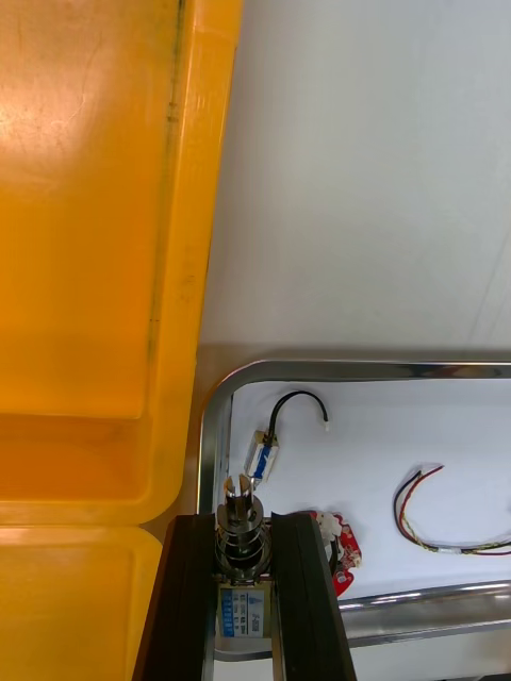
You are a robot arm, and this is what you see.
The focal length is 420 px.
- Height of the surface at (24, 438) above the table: 22 millimetres
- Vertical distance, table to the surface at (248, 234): 0 millimetres
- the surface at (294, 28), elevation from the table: 0 millimetres
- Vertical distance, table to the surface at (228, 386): 22 millimetres
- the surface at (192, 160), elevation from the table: 69 millimetres
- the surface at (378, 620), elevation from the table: 17 millimetres
